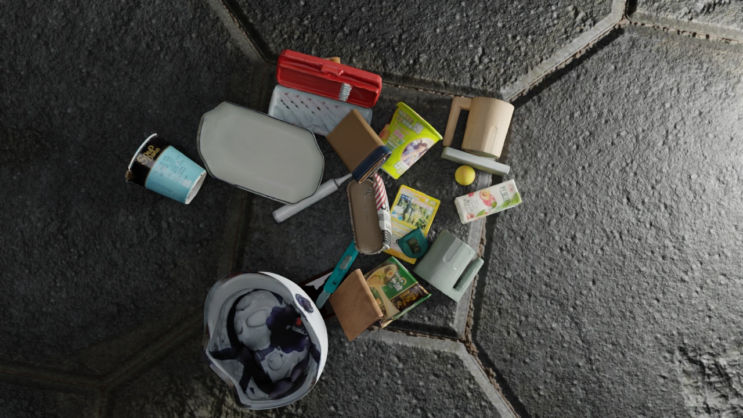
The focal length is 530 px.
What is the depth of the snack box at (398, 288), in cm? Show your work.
Opposite edges: (380, 326), (429, 292)
Real size ≈ 11.7 cm
Apparent size = √((429 - 380)² + (326 - 292)²) = 60 px
Distance from the camera = focal length × real size / apparent size = 530 × 11.7 / 60 = 103.3 cm
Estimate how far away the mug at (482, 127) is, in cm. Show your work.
Opposite edges: (448, 116), (507, 131)
Real size ≈ 12.1 cm
Apparent size = √((507 - 448)² + (131 - 116)²) = 61 px
Distance from the camera = focal length × real size / apparent size = 530 × 12.1 / 61 = 105.1 cm
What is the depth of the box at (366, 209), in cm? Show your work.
Opposite edges: (365, 179), (375, 254)
Real size ≈ 14.7 cm
Apparent size = √((375 - 365)² + (254 - 179)²) = 76 px
Distance from the camera = focal length × real size / apparent size = 530 × 14.7 / 76 = 102.5 cm
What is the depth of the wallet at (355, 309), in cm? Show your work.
Opposite edges: (343, 281), (367, 329)
Real size ≈ 10.2 cm
Apparent size = √((367 - 343)² + (329 - 281)²) = 54 px
Distance from the camera = focal length × real size / apparent size = 530 × 10.2 / 54 = 100.1 cm
